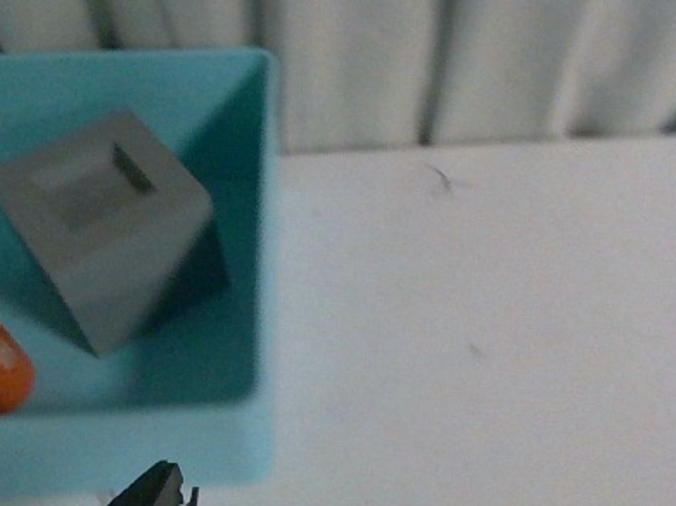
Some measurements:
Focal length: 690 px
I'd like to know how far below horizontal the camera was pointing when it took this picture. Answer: ~51 degrees
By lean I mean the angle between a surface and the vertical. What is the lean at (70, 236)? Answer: ~87 degrees
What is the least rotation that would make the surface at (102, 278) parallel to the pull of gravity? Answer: ~0 degrees
